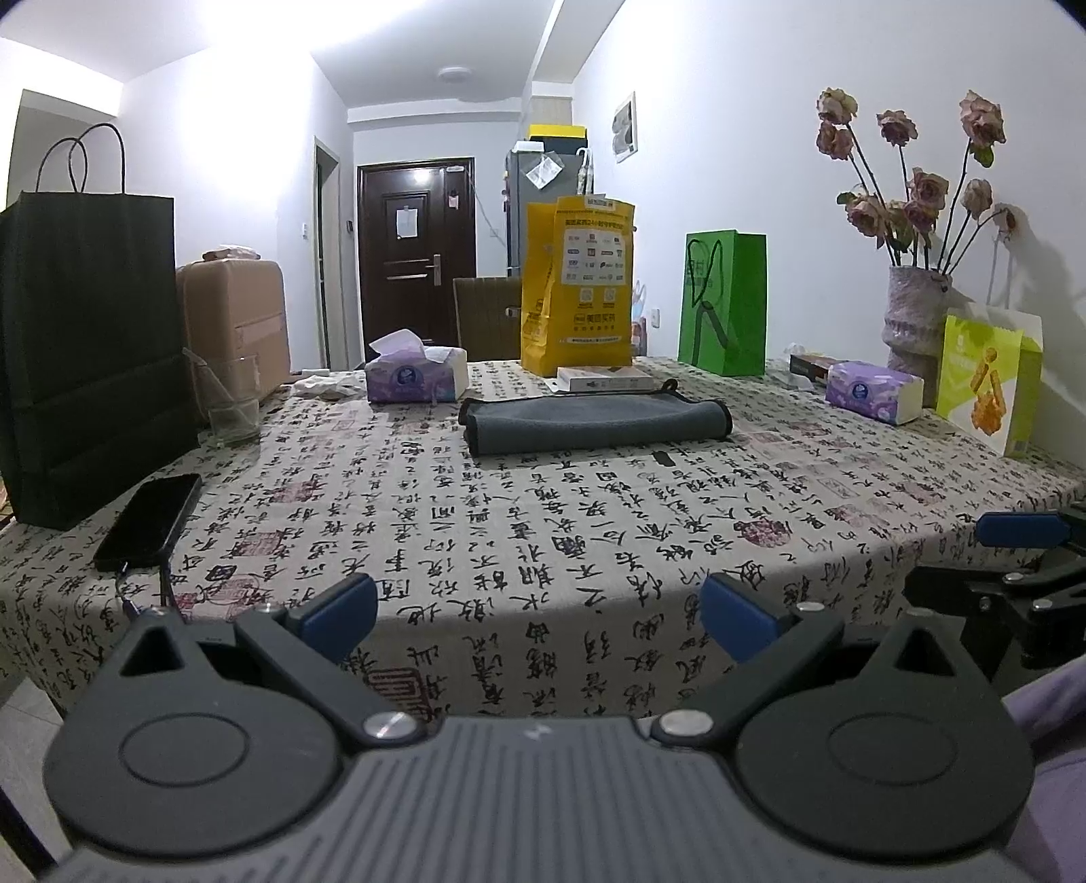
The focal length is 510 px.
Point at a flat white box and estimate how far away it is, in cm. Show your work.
Pixel: (608, 377)
Endpoints: (556, 380), (655, 378)
Span in the image = sqrt((655 - 556)^2 + (380 - 378)^2) = 99 px
Actual span: about 14.9 cm
Depth = focal length * actual span / span in the image = 510 * 14.9 / 99 = 76.8 cm
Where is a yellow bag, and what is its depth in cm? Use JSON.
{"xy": [577, 296], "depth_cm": 79.1}
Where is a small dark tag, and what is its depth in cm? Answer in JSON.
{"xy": [664, 457], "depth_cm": 48.7}
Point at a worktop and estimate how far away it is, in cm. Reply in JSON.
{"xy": [544, 530], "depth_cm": 35.5}
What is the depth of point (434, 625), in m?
0.262
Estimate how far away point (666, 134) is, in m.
1.817
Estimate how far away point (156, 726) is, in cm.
4.6
